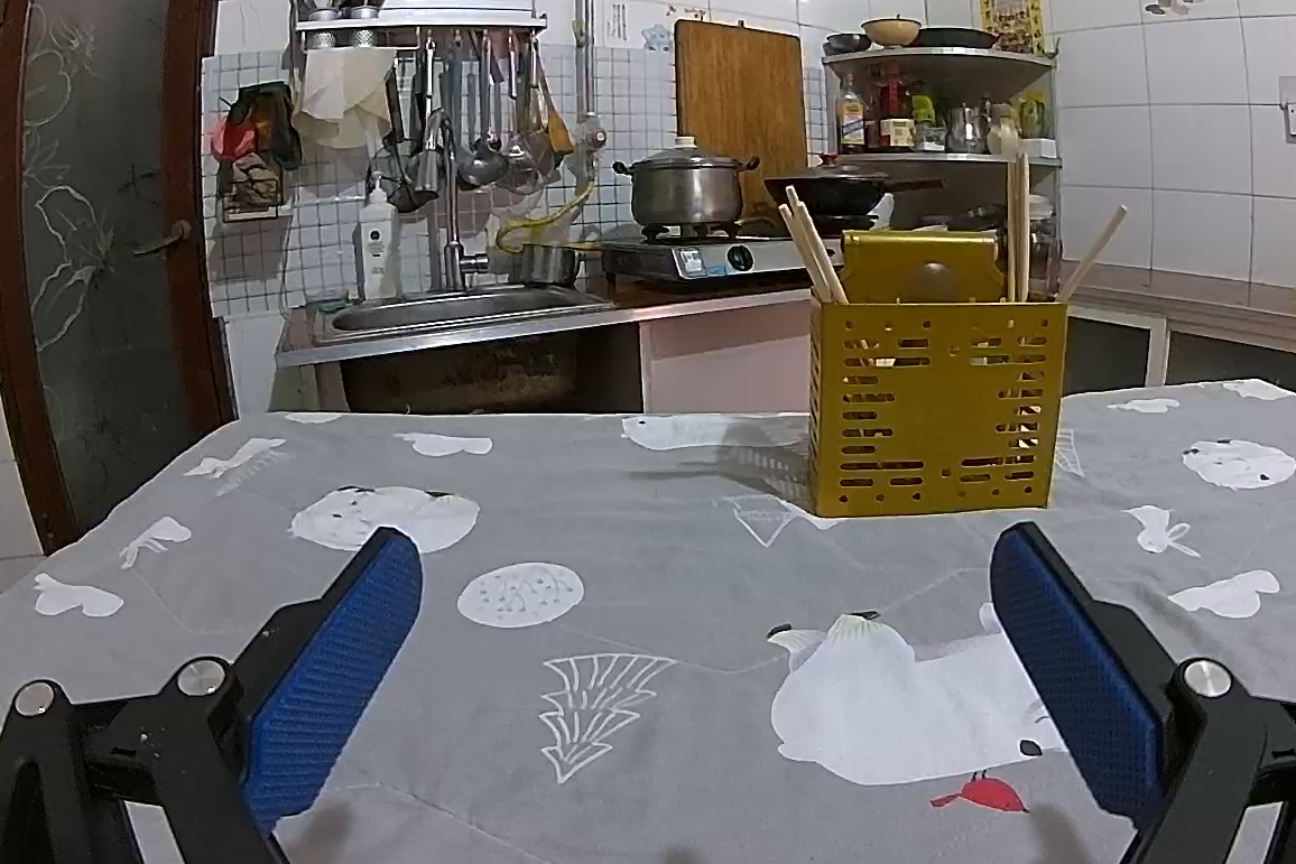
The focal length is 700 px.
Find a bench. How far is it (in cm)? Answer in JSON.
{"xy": [656, 634], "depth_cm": 28.5}
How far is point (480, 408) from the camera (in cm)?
114.6
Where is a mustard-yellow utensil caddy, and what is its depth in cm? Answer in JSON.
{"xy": [932, 410], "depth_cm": 38.5}
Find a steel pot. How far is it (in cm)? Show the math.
Location: (686, 185)
Opposite edges: (632, 184), (739, 178)
Apparent span = √((739 − 632)² + (184 − 178)²) = 107 px
Physical span ≈ 23.1 cm
Depth = focal length × physical span ÷ apparent span = 700 × 23.1 ÷ 107 = 151.1 cm
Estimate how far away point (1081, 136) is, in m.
1.845
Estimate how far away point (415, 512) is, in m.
0.395
